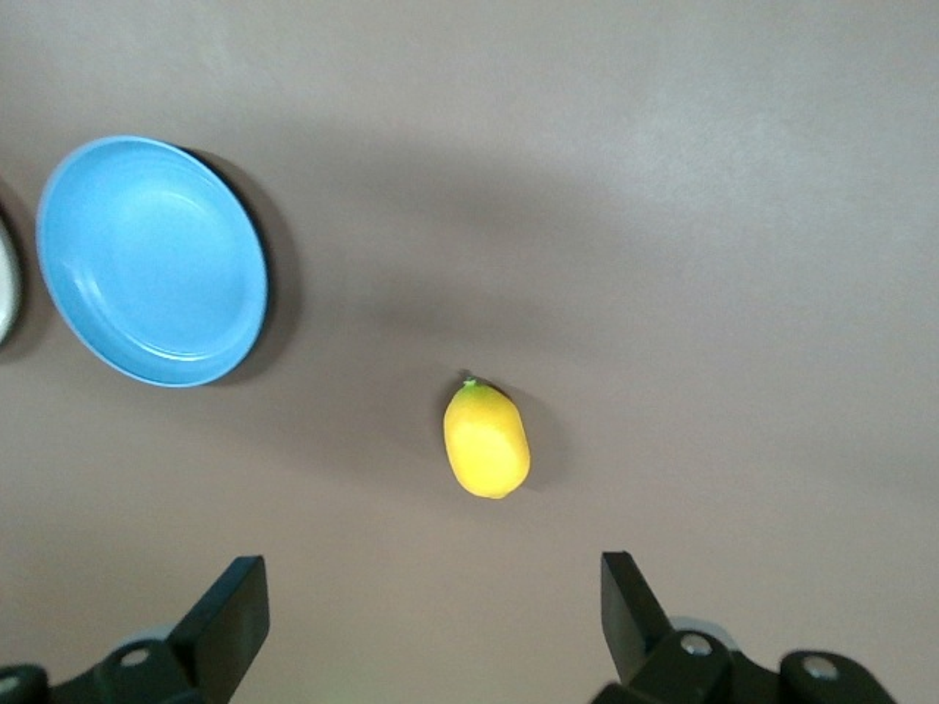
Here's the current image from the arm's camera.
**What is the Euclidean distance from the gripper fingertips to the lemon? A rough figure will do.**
240 mm.

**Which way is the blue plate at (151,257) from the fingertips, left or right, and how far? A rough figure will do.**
248 mm left.

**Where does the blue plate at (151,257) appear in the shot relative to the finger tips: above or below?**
Above.

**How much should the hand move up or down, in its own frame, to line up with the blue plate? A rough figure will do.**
104 mm up.

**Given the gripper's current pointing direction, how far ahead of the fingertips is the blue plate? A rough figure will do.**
311 mm.

